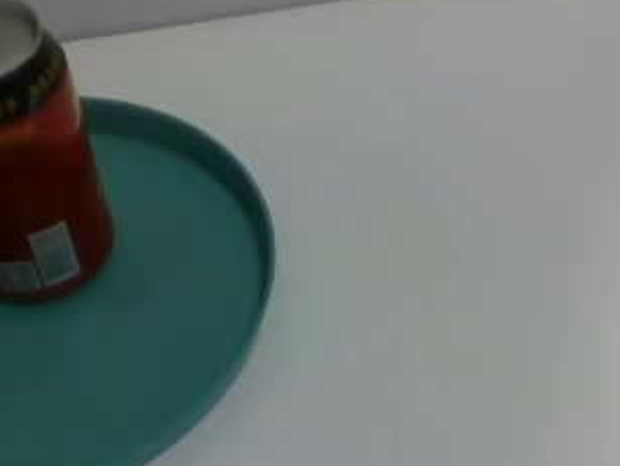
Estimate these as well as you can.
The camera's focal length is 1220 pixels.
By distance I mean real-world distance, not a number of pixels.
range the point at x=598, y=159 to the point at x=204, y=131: 18 cm
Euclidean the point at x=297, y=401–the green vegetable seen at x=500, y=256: not in the image
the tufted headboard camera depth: not in the image
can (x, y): x=3, y=155
